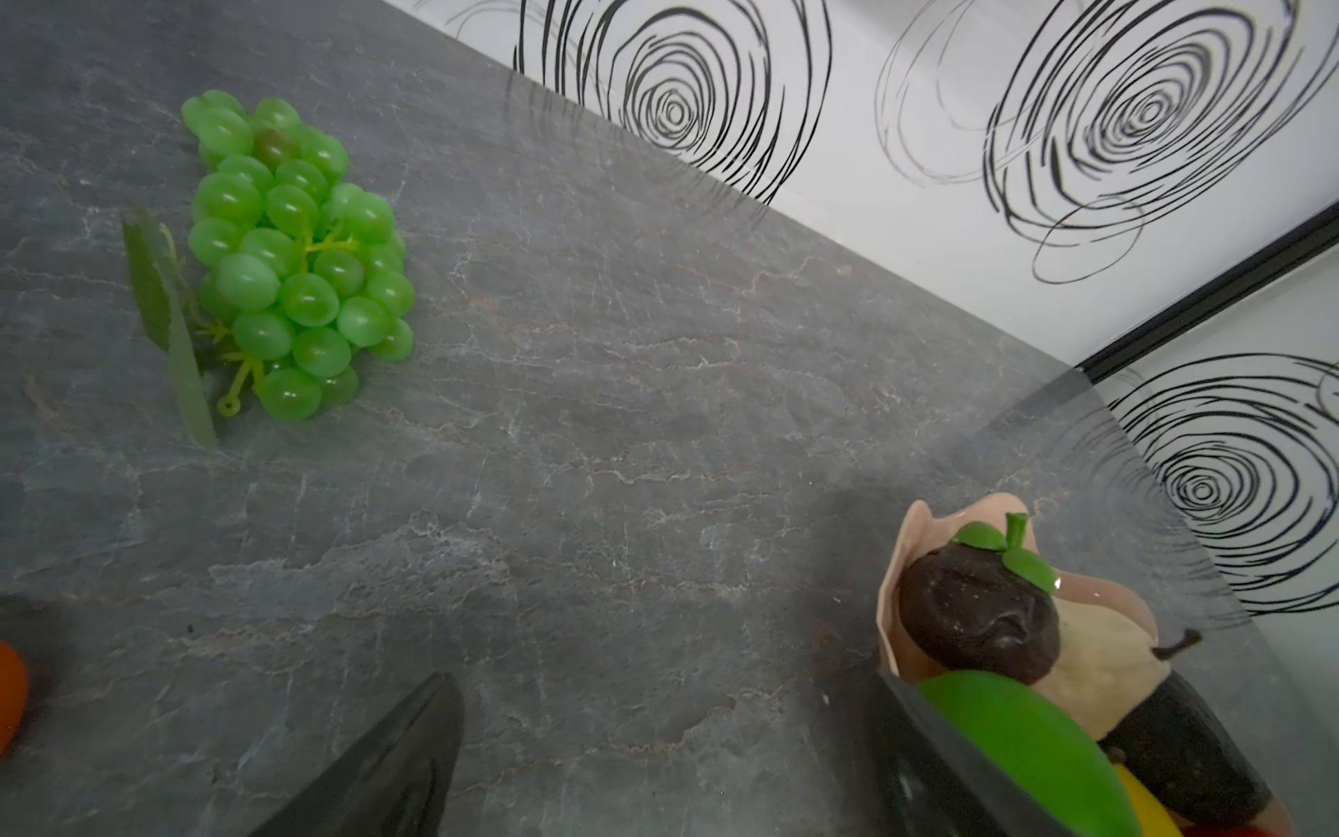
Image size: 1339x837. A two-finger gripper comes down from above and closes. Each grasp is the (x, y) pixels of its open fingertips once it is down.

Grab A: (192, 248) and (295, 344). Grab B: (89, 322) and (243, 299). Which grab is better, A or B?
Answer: B

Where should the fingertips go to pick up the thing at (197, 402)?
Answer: [[118, 269], [232, 372]]

